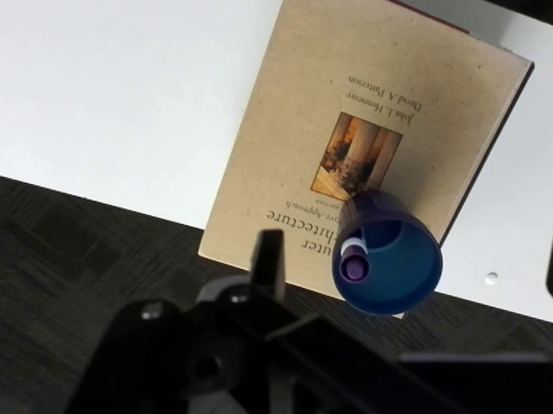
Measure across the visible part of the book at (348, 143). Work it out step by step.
Actual span ≈ 18.9 cm
Edge pixels: (246, 108), (471, 185)
Apparent span = √((471 − 246)² + (185 − 108)²) = 238 px
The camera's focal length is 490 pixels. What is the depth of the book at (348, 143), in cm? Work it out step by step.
Distance from the camera = focal length × actual span / apparent span = 490 × 18.9 / 238 = 38.9 cm
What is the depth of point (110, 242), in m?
1.179
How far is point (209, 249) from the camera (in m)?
0.413
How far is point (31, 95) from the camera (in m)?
0.457
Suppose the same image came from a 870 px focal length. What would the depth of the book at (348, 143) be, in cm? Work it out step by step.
Distance from the camera = focal length × actual span / apparent span = 870 × 18.9 / 238 = 69.1 cm
